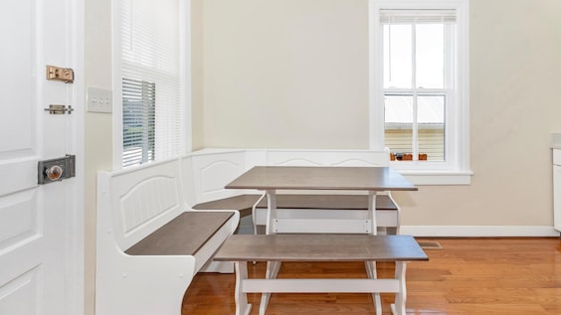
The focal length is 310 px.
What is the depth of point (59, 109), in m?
1.399
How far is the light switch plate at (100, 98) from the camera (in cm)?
164.6
